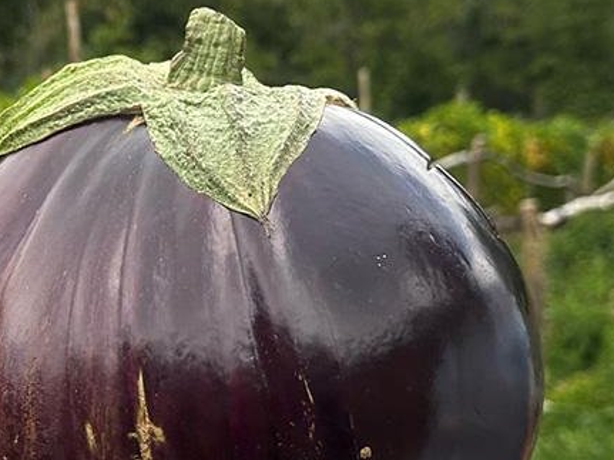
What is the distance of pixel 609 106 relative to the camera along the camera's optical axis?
33.2 metres

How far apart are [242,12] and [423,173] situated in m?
27.3

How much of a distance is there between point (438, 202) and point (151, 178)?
8.6 inches

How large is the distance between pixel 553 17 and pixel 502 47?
7.70 feet

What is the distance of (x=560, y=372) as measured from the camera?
7.12m

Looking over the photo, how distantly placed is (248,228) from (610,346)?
6.30 m

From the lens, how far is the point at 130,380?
80 centimetres

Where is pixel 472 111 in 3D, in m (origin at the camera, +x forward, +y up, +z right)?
(15.69, 1.51, 2.07)

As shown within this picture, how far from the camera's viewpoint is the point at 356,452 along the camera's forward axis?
0.83 metres

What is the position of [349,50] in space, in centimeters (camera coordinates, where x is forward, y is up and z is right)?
(2967, 440, 100)

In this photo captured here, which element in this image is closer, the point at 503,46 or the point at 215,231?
the point at 215,231

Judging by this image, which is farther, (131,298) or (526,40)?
(526,40)

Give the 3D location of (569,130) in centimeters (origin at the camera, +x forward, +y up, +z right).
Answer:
(1631, 131, 338)

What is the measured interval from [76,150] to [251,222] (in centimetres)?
17

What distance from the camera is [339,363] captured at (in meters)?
0.82

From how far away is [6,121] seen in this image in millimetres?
1011

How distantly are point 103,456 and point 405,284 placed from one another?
9.5 inches

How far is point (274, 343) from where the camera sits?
809 millimetres

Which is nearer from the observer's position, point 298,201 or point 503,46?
point 298,201

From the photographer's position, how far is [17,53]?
2511cm

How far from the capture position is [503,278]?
95 centimetres
